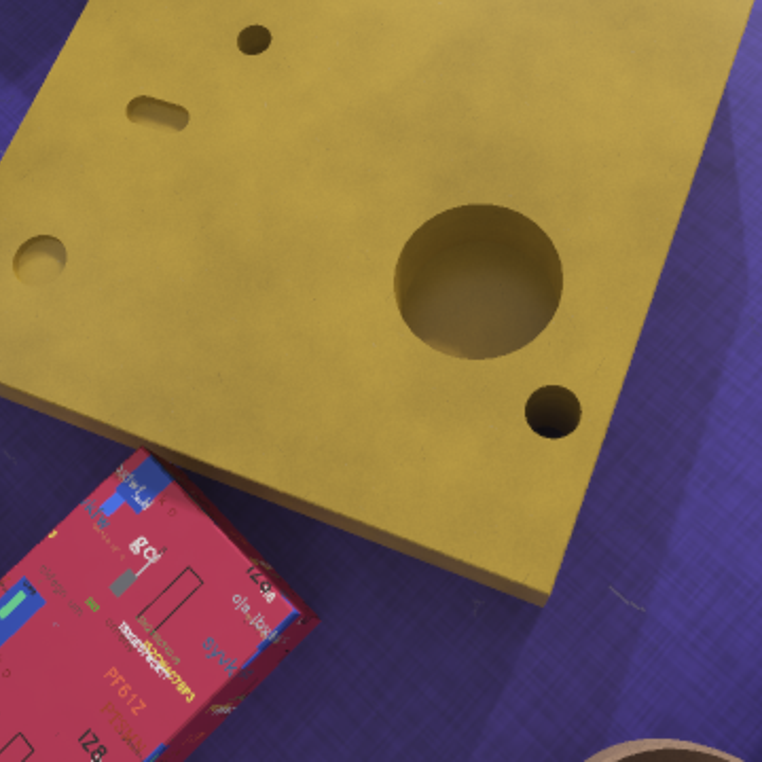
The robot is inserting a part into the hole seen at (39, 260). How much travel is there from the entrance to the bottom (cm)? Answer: Around 0.3 cm.
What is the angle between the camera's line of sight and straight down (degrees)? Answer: Around 19 deg.
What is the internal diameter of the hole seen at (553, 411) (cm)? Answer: Around 1.6 cm.
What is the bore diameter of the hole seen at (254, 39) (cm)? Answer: Around 1.2 cm.
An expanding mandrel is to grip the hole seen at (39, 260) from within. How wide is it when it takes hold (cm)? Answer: Around 1.8 cm.
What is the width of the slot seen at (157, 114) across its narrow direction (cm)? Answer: Around 1.1 cm.
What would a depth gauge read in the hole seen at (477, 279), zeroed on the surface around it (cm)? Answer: Around 2.6 cm.
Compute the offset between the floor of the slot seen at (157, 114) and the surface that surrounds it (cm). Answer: Around 0.4 cm.
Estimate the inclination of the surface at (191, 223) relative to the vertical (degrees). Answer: Around 90 deg.
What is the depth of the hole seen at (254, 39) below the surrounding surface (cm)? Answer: Around 1.1 cm.
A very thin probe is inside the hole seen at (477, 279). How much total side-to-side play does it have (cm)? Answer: Around 5.0 cm.
